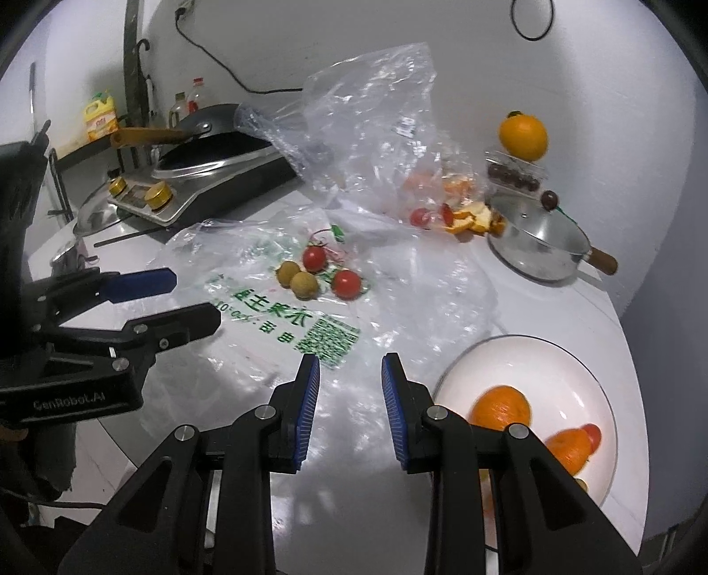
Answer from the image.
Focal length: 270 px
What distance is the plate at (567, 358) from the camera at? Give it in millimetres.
Approximately 179 mm
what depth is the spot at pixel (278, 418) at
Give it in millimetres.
Approximately 74 mm
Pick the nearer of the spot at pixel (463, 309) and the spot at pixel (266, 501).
The spot at pixel (266, 501)
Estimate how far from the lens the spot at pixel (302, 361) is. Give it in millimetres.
Approximately 110 mm
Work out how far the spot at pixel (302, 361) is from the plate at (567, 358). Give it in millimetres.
Approximately 225 mm
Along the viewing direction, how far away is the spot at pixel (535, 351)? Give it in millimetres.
Approximately 193 mm
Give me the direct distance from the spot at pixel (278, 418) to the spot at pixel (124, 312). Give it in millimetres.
Approximately 283 mm
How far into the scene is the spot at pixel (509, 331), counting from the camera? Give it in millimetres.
Approximately 242 mm
